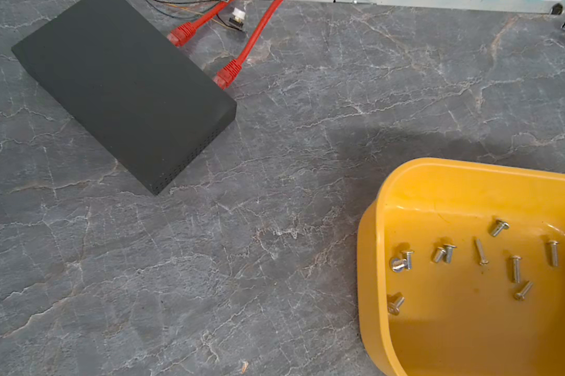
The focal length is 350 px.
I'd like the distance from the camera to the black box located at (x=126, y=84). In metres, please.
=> 0.29 metres
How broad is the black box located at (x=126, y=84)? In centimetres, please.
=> 10 centimetres
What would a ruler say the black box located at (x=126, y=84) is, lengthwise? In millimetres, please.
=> 160 millimetres
